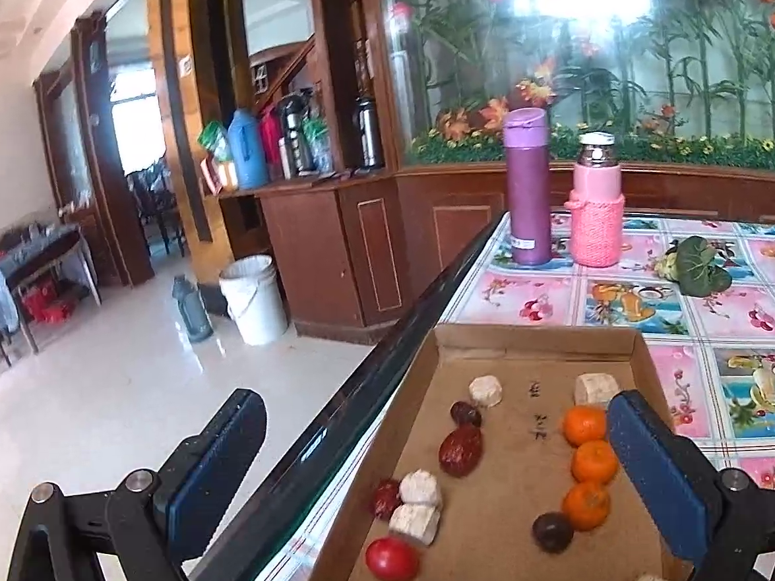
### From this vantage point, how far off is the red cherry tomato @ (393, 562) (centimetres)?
Looks like 18.5cm.

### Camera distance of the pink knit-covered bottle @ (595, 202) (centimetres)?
I'd estimate 51.3cm.

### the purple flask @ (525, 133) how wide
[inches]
Approximately 2.3in.

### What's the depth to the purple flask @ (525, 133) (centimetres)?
51.5cm, roughly.

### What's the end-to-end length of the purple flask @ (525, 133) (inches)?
I make the purple flask @ (525, 133) about 8.9in.

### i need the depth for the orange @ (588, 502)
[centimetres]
I'd say 20.5cm.

